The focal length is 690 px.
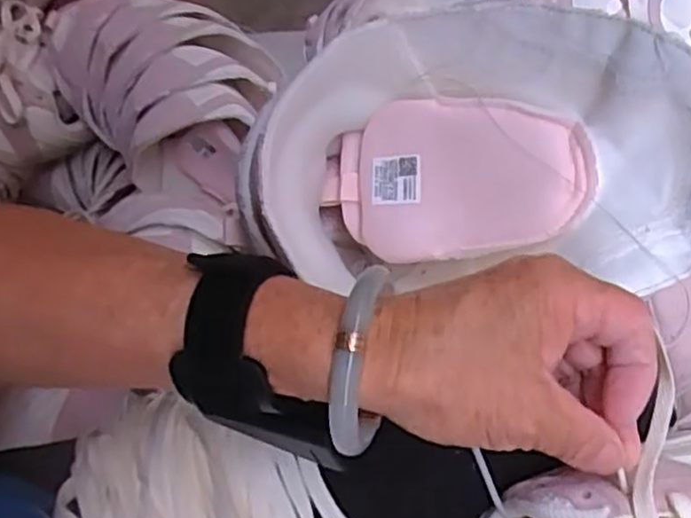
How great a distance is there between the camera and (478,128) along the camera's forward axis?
34.2 centimetres

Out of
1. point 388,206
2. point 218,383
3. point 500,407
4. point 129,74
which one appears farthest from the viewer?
point 129,74

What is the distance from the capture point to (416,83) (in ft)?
1.151

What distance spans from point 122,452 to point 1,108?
0.470 m

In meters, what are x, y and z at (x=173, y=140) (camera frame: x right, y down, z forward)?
(-0.159, -0.116, 0.718)

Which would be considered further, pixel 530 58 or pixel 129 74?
pixel 129 74

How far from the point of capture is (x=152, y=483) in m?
0.345

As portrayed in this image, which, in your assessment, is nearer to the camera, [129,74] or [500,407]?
[500,407]

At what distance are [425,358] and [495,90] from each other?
170 millimetres

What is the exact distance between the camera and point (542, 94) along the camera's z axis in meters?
0.328

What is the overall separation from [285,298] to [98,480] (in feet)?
0.547

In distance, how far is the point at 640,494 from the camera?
24.7 centimetres

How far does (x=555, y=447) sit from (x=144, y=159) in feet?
1.964

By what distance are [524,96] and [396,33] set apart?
70mm

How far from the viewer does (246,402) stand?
0.266 metres

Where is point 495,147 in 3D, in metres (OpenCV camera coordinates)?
(0.076, -0.056, 0.337)

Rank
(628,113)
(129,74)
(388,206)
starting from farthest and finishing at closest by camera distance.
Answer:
(129,74) > (388,206) > (628,113)

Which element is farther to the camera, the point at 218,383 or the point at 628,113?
the point at 628,113

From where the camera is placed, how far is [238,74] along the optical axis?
0.663 metres

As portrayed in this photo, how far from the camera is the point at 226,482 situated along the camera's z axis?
1.107ft

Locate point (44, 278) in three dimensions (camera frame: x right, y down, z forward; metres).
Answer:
(-0.101, 0.006, 0.270)

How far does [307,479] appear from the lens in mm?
333

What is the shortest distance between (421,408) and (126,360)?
0.365 ft
